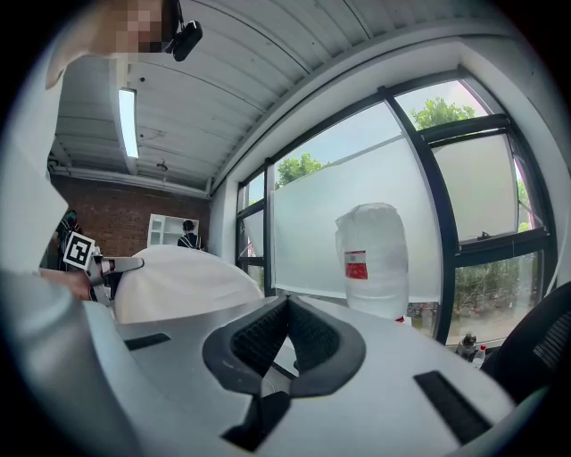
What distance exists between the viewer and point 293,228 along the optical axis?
5.078 ft

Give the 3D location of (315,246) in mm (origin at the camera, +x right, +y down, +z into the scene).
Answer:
(278, 179, 1307)

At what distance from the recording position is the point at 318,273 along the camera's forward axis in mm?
1244

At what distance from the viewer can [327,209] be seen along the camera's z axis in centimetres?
124.2

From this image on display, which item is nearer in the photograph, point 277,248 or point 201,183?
point 277,248

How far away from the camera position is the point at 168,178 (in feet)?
7.893

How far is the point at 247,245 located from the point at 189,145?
6.697ft

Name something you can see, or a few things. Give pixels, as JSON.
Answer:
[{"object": "cushion", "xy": [178, 280]}]

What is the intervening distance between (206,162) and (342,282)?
3019mm

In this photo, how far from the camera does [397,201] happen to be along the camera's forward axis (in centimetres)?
81.5

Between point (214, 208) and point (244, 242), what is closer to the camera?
point (244, 242)

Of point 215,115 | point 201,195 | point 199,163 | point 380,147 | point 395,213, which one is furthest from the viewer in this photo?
point 201,195

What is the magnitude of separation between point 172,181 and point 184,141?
52.77 inches

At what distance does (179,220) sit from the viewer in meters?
2.421

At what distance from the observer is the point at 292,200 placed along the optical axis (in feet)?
5.242

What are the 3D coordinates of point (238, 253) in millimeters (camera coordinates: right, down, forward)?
(-888, 458, 2341)

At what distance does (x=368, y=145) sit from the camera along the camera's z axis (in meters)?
0.978

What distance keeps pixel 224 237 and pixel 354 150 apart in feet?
7.530
